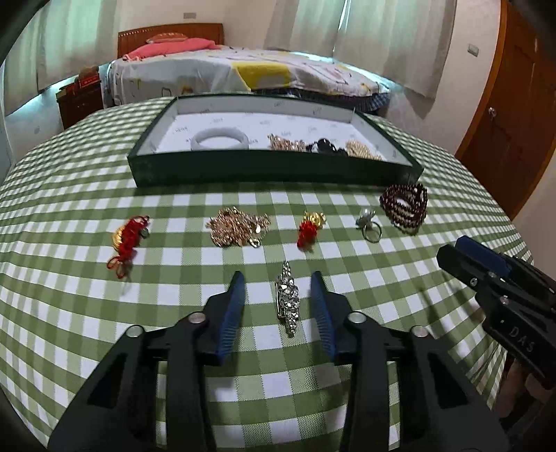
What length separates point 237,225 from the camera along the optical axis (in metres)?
0.15

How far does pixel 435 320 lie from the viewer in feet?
0.40

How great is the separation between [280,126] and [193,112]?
0.15 m

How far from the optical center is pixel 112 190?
0.538 feet

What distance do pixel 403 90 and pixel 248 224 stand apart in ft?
5.77

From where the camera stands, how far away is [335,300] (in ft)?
0.30

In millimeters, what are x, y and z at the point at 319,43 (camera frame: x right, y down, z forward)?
(353, -1518, 1299)

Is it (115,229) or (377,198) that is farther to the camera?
(377,198)

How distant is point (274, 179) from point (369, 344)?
165 mm

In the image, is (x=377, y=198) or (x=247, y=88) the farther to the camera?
(x=247, y=88)

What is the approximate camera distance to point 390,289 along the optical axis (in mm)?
138

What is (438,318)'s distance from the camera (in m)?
0.12

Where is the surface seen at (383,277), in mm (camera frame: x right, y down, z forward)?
(79, 40, 145)

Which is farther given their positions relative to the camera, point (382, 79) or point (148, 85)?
point (382, 79)

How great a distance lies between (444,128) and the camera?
3.706 ft

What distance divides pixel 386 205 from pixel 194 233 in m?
0.18

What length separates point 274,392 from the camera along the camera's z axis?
0.09 m

